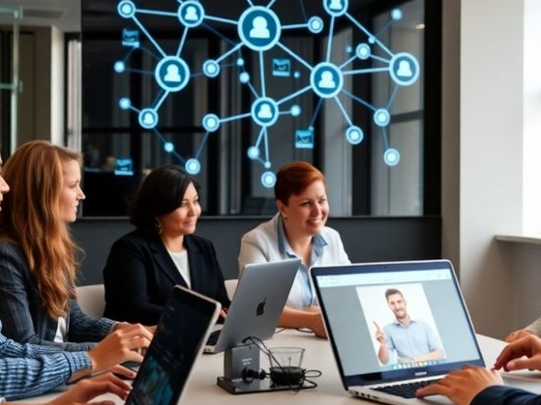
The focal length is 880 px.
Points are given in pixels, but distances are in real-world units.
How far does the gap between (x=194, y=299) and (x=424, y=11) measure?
439 centimetres

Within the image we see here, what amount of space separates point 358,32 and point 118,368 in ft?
12.2

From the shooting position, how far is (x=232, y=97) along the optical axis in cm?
514

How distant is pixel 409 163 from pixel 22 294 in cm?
336

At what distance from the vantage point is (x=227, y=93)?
16.8 feet

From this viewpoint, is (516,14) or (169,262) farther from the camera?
(516,14)

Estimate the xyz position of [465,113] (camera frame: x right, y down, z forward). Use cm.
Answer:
(118, -54, 529)

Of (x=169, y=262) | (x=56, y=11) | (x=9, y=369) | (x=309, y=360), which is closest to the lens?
(x=9, y=369)

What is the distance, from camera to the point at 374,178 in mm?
5401

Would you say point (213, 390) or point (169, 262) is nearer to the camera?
point (213, 390)

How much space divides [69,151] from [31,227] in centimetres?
45

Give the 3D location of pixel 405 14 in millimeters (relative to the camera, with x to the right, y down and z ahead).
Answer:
(833, -1162, 5449)

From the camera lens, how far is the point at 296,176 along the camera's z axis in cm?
364

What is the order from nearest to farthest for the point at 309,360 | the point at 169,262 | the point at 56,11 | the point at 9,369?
the point at 9,369 < the point at 309,360 < the point at 169,262 < the point at 56,11

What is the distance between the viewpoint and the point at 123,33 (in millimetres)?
4965

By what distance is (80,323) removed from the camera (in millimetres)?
2949

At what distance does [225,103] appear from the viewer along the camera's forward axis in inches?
202

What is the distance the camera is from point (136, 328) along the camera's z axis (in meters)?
2.23

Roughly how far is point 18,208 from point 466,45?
3376 mm

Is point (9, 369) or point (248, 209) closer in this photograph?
point (9, 369)

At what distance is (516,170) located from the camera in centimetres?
539

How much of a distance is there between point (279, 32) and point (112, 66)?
987mm

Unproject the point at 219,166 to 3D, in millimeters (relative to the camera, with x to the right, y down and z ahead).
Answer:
(-294, -206, 5119)
